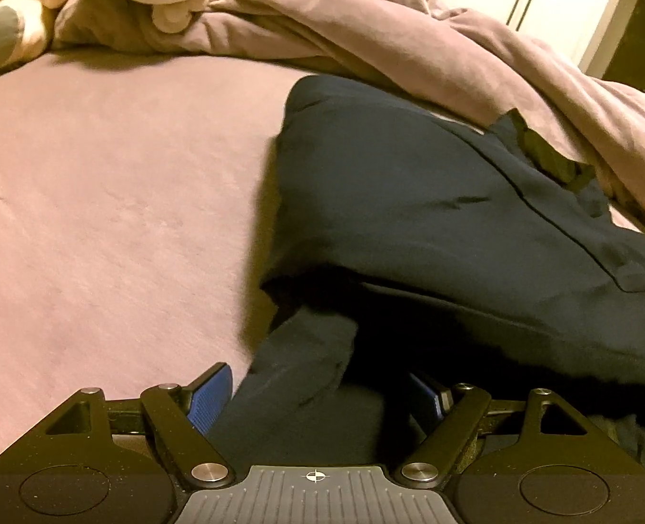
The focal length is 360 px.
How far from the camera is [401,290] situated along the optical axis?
0.394 feet

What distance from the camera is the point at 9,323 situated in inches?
4.89

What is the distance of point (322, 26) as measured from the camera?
0.409m

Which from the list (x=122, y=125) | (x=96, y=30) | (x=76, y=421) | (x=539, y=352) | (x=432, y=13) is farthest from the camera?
(x=432, y=13)

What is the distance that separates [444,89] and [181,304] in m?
0.443

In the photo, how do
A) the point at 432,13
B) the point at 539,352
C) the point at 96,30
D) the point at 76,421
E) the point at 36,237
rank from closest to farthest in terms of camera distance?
the point at 76,421, the point at 539,352, the point at 36,237, the point at 96,30, the point at 432,13

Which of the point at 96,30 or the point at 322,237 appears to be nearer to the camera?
the point at 322,237

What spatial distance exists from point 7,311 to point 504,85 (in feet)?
1.903

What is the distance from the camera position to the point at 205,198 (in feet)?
0.728

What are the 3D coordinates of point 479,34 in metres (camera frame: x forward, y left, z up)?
(0.430, -0.244, 0.357)

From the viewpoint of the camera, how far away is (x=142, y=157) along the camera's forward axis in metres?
0.241

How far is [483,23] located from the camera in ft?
1.418

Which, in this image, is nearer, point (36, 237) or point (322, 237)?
point (322, 237)

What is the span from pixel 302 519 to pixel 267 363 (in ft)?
0.259

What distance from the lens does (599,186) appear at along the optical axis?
0.361 meters

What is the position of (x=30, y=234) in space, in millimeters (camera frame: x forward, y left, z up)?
(164, 179, 21)

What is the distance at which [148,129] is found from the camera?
27.1 centimetres

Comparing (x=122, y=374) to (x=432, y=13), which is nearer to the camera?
(x=122, y=374)

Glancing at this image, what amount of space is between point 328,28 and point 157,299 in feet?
1.404

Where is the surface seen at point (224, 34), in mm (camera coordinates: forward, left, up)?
(432, 140, 336)

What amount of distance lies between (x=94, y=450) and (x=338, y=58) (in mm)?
517

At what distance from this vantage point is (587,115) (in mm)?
397
